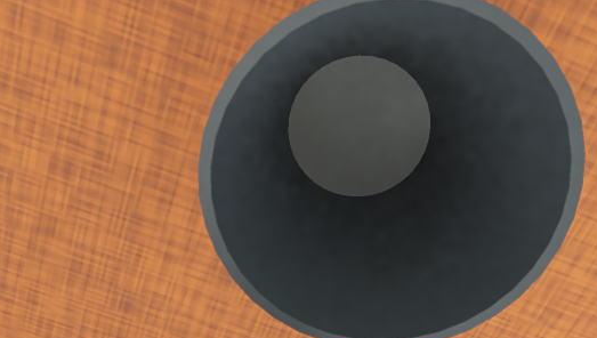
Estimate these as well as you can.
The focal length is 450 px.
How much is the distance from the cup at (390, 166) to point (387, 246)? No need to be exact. 4 centimeters.
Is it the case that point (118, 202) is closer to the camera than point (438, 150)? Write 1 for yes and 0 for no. 0
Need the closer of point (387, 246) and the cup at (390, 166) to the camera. Point (387, 246).
